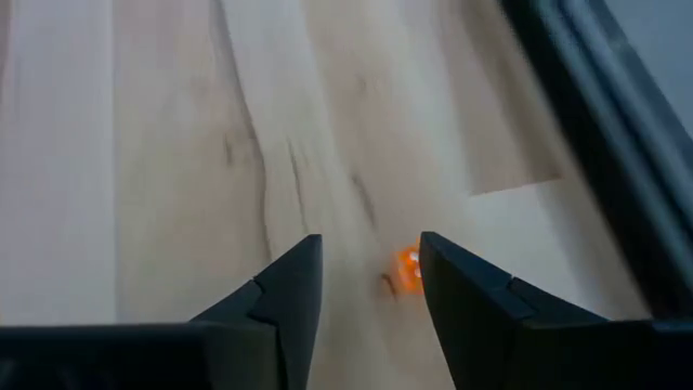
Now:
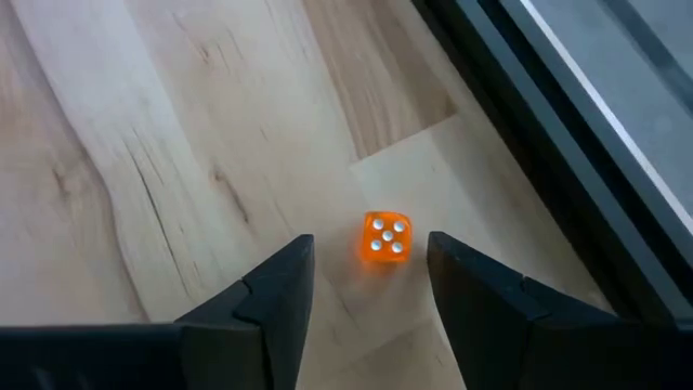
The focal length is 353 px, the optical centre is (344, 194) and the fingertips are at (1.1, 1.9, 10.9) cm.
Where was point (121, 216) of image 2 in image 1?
[271, 188]
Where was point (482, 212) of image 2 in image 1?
[573, 265]
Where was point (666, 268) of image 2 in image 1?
out of view
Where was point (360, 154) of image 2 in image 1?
[476, 190]
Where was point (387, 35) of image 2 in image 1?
[511, 101]
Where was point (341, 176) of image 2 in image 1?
[457, 204]
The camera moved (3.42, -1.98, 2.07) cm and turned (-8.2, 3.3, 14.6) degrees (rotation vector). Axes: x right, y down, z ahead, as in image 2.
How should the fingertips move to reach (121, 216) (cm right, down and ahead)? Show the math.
Same point in image 1: (271, 188)
Lens distortion: small
Corrected for the turn = (271, 188) rotated by (8.2, -3.3, -14.6) degrees = (243, 159)
Parallax in x = 243 - 121 = 122 px
Pixels from centre = 243 - 344 = -101 px
Depth = (focal length * move right - pixels from centre * move ahead) / parallax = (353 * 3.42 - (-101) * 2.07) / 122 = (1207.26 - (-209.07)) / 122 = 1416.33 / 122 = 11.6 cm
Right of the camera = (x - centre x) * depth / focal length = (121 - 344) * 11.6 / 353 = -7.3 cm
Down from the camera = (y - centre y) * depth / focal length = (216 - 194) * 11.6 / 353 = 0.7 cm
Offset = (right, down, depth) - fingertips = (-7.3, 0.7, 11.6) - (1.1, 1.9, 10.9) = (-8.4, -1.2, 0.7) cm
Is that point where the fingertips would close? no
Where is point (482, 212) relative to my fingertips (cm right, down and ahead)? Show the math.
Same point in image 1: (573, 265)
Lens distortion: small
Corrected for the turn = (573, 265) rotated by (8.2, -3.3, -14.6) degrees = (548, 158)
Parallax in x = 548 - 482 = 66 px
Pixels from centre = 548 - 344 = 204 px
Depth = (focal length * move right - pixels from centre * move ahead) / parallax = (353 * 3.42 - 204 * 2.07) / 66 = (1207.26 - 422.28) / 66 = 784.98 / 66 = 11.9 cm
Right of the camera = (x - centre x) * depth / focal length = (482 - 344) * 11.9 / 353 = 4.7 cm
Down from the camera = (y - centre y) * depth / focal length = (212 - 194) * 11.9 / 353 = 0.6 cm
Offset = (right, down, depth) - fingertips = (4.7, 0.6, 11.9) - (1.1, 1.9, 10.9) = (3.6, -1.3, 1.0) cm
Is that point where the fingertips would close? maybe
